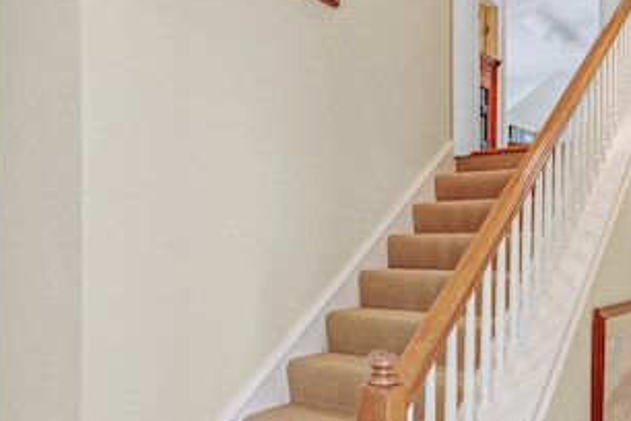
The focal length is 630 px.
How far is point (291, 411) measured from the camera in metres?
2.58

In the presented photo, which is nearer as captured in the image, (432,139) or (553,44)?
(432,139)

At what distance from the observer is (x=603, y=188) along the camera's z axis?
97.6 inches

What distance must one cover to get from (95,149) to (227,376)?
0.99 m

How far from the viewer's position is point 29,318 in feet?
7.38

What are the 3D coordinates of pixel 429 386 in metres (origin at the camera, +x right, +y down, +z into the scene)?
(0.28, 0.43, 1.48)

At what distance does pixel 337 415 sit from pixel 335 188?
1.13 metres

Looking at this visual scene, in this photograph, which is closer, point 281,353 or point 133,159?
point 133,159

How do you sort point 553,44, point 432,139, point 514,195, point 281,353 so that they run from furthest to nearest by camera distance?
point 553,44, point 432,139, point 281,353, point 514,195

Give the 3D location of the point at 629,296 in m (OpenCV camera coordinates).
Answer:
(1.40, 0.38, 2.66)

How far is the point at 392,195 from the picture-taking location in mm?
3536

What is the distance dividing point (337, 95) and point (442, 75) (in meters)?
1.13

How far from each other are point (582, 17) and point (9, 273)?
6.79m

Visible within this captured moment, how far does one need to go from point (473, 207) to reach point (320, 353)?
1.15 m

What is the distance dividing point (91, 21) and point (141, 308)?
37.3 inches

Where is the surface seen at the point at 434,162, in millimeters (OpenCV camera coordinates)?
(742, -290, 3884)

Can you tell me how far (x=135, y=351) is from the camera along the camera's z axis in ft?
7.15

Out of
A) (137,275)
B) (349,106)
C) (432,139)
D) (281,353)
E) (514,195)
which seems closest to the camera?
(514,195)

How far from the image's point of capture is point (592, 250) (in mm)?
2240

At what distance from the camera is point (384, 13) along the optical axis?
141 inches

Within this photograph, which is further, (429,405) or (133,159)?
(133,159)

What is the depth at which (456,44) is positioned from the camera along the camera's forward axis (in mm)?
4121

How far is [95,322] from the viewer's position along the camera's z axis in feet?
6.83
